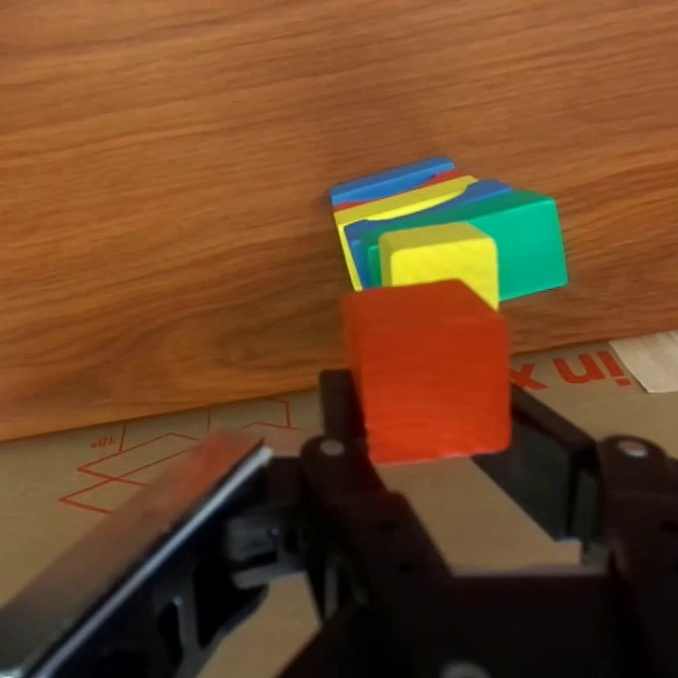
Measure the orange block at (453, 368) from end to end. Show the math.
True span ≈ 3.2 cm
Endpoints: (355, 379), (508, 362)
Span in pixels = √((508 − 355)² + (379 − 362)²) = 154 px
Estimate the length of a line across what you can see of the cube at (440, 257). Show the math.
True span ≈ 3.5 cm
Endpoints: (379, 245), (497, 269)
Span in pixels = √((497 − 379)² + (269 − 245)²) = 120 px
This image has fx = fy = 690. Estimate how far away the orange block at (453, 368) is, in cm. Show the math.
Distance = focal length × true span / span in pixels = 690 × 3.2 / 154 = 14.3 cm
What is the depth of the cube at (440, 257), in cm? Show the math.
Distance = focal length × true span / span in pixels = 690 × 3.5 / 120 = 20.1 cm
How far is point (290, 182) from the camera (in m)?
0.36
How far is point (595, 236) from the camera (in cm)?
37.0
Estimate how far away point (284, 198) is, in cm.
35.9
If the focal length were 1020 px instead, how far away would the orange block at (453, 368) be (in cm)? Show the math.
Distance = focal length × true span / span in pixels = 1020 × 3.2 / 154 = 21.2 cm
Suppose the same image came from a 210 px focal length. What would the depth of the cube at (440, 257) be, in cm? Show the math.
Distance = focal length × true span / span in pixels = 210 × 3.5 / 120 = 6.1 cm
